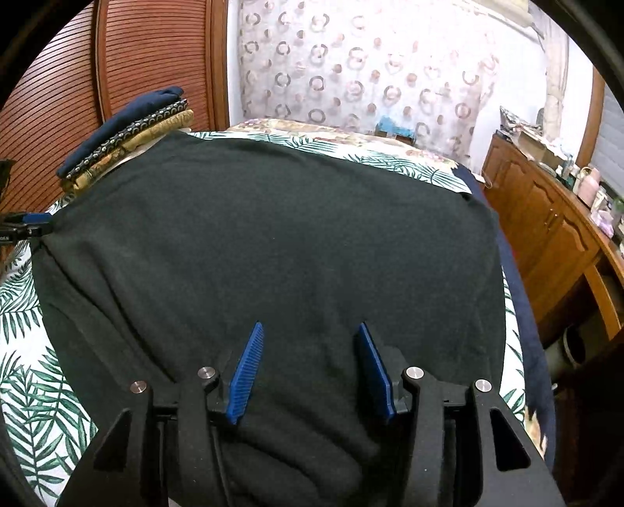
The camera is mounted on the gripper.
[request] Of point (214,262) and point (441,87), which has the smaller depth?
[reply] Point (214,262)
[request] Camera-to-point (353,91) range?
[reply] 1.659 m
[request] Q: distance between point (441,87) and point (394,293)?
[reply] 2.189 m
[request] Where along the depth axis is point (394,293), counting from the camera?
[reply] 0.133 m
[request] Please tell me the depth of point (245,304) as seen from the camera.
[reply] 0.124 m
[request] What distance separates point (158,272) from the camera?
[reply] 0.127 m
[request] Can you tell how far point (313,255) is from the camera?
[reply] 0.144 m
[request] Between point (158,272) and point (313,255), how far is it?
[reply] 0.095 m
